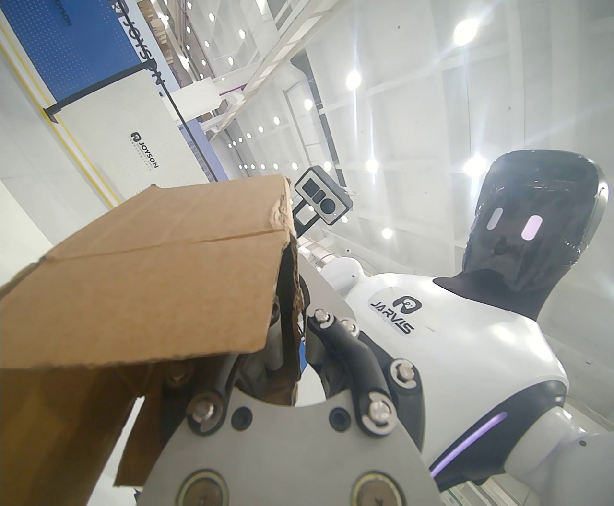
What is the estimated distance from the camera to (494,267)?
35.3 centimetres

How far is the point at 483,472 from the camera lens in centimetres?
22.8

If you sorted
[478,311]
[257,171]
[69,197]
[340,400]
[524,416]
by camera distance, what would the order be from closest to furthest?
[340,400] < [524,416] < [478,311] < [69,197] < [257,171]

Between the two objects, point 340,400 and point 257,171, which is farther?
point 257,171

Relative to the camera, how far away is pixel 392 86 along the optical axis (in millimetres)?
3748

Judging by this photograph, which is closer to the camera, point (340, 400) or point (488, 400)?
point (340, 400)

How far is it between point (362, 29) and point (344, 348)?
209.14 inches

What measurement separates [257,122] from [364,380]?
8.344m

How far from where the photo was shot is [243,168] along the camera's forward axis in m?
7.811

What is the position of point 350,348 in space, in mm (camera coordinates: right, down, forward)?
(19, 29, 74)

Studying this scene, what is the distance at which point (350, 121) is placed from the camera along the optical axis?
15.694ft

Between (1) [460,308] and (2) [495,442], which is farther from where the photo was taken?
(1) [460,308]

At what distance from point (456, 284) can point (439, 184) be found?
14.959 feet

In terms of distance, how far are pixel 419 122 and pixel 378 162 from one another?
1.122 metres

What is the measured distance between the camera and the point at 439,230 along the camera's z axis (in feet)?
14.635

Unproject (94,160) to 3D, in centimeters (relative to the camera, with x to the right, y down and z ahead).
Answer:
(-213.8, -103.8, 233.3)

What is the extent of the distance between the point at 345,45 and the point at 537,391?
217.32 inches

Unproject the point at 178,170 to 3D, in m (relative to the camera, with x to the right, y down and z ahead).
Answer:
(-1.338, -1.014, 2.630)

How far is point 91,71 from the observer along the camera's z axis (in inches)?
79.80

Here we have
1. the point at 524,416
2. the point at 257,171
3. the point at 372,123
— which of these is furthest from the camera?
the point at 257,171

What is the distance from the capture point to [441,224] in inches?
172.47

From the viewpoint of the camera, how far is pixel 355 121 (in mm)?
4696

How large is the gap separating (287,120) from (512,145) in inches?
196.24
